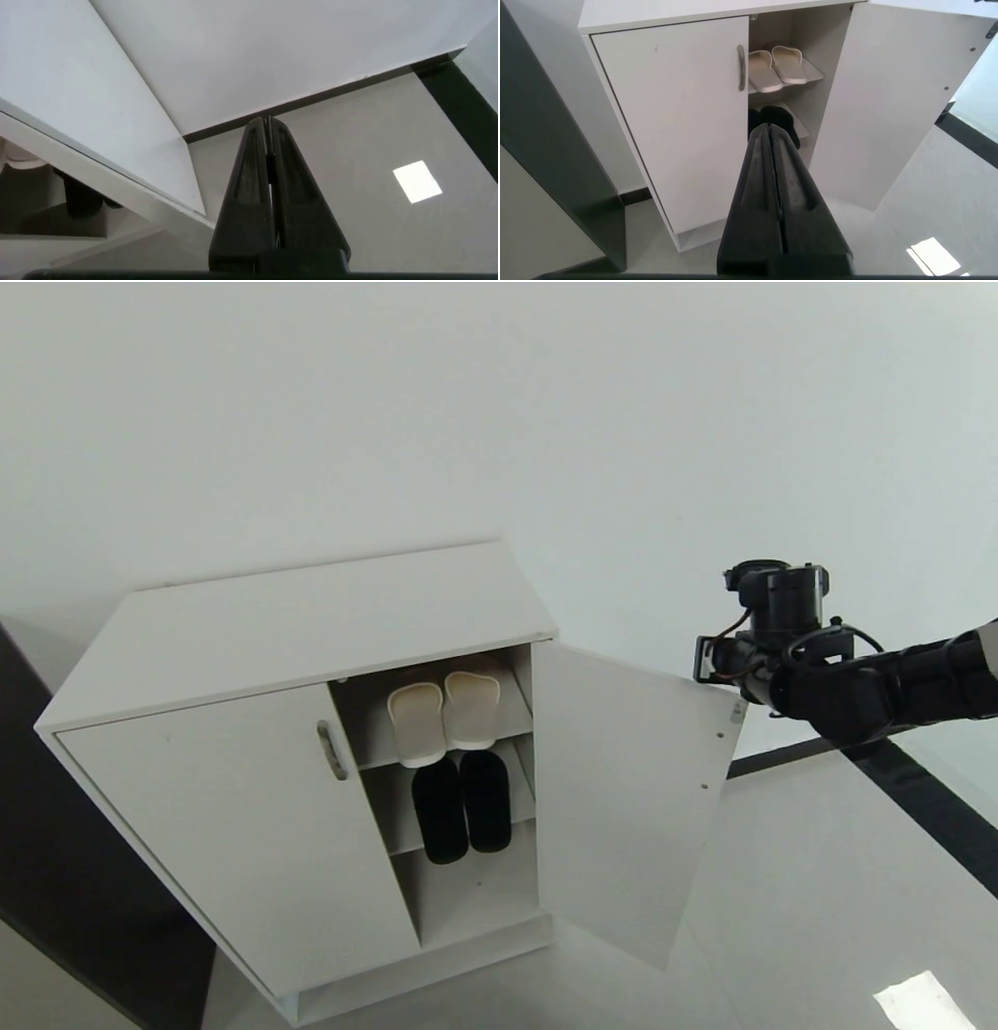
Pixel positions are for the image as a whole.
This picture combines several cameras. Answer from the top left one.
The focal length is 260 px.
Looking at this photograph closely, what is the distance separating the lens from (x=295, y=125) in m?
0.879

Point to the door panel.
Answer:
(92,116)
